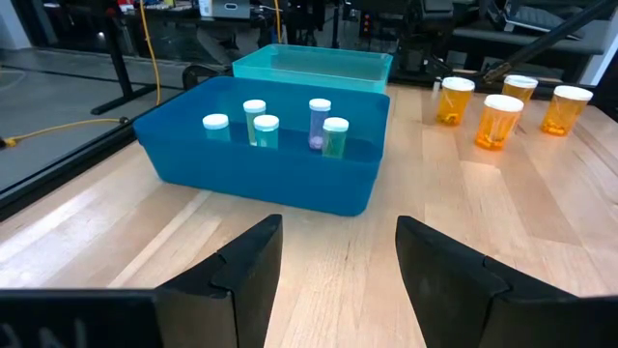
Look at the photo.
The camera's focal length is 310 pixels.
Query: Does the blue bin near 271,168 sit on the left-hand side of the gripper in this picture?
Result: Yes.
Query: How far in front of the end effector tip, along its axis, is the blue bin near 271,168? Give it in centimetres.
Result: About 18.7 cm.
